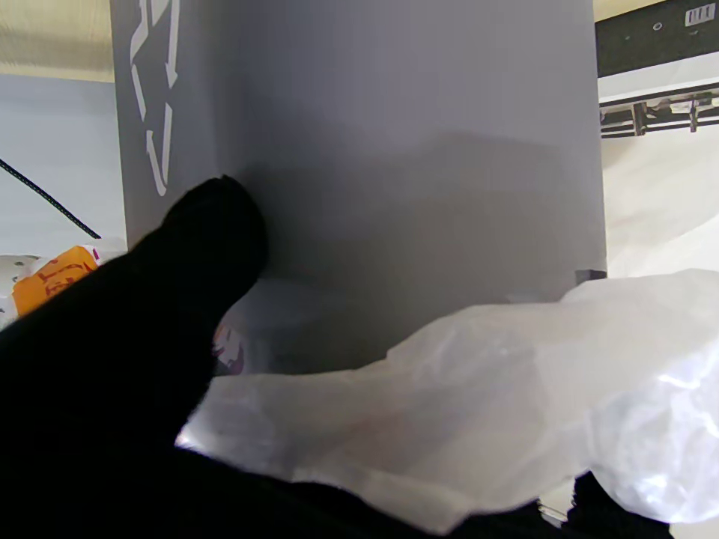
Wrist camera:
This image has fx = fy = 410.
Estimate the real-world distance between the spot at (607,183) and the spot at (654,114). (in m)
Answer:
about 0.080 meters
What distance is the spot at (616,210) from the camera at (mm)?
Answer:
about 469 millimeters
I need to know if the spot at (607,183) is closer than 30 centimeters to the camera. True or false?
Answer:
false
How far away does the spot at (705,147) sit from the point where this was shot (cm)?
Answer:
about 40.8 centimeters
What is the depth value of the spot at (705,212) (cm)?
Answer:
about 40.8 centimeters
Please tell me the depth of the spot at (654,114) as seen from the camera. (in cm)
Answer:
about 44.1 centimeters
